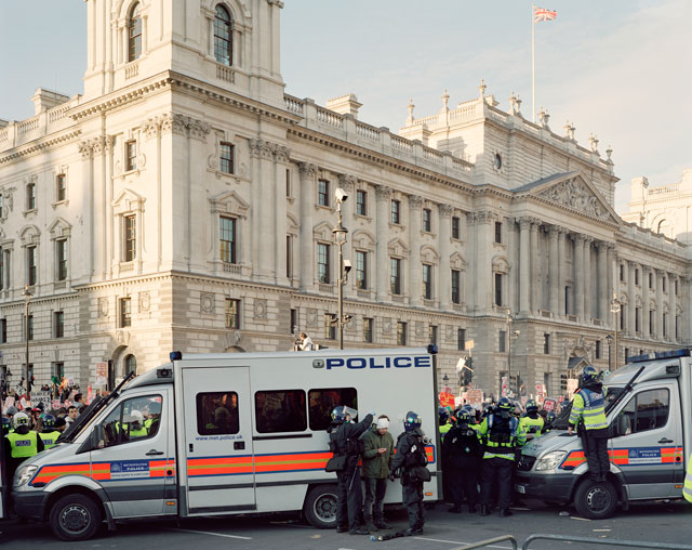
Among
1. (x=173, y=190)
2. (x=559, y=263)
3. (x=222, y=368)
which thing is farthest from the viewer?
(x=559, y=263)

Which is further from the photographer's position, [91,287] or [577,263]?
[577,263]

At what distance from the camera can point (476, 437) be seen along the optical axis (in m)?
15.1

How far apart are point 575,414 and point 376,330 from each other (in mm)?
37190

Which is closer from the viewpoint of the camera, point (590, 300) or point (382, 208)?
point (382, 208)

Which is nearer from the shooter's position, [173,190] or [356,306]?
[173,190]

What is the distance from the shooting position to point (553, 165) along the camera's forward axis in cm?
6738

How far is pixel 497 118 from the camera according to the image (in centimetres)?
6119

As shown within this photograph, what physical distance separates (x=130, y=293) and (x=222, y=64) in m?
11.6

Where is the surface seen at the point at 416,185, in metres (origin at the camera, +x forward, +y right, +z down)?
(55.22, 4.54, -5.71)

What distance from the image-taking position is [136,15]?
41.3 metres

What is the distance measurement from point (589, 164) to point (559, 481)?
62.0 metres

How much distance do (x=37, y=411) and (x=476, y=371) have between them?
43468mm

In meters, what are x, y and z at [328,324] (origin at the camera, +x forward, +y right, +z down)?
(47.84, -0.99, 2.73)

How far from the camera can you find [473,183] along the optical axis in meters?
59.8

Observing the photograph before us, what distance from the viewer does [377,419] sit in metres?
13.8

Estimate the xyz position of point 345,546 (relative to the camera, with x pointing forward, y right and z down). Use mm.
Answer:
(12117, -8, 3807)

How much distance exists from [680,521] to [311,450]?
6.09 m

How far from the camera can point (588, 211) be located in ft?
228

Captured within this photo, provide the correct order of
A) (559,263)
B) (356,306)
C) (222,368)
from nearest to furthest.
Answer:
(222,368), (356,306), (559,263)

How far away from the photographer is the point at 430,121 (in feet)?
211

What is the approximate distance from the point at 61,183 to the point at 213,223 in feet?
37.5

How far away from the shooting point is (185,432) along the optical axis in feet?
43.7
